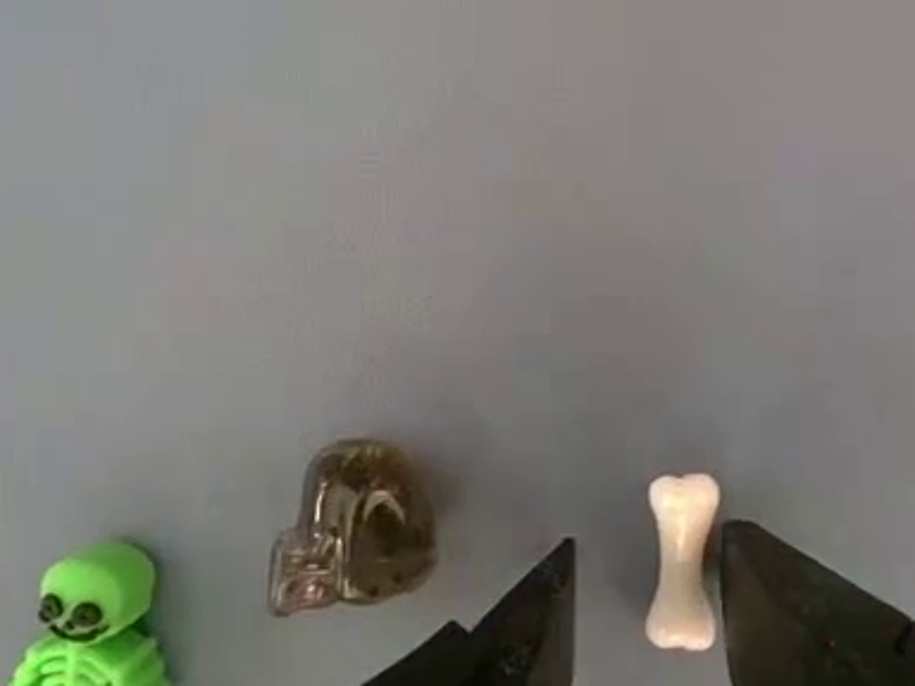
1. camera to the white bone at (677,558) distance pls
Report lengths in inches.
4.2 in
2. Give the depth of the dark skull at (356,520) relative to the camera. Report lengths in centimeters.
10.1 cm
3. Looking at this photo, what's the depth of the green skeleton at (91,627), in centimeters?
10.2 cm
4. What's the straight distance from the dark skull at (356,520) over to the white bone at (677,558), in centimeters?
4.4 cm
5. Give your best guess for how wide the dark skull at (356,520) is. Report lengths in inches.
0.8 in
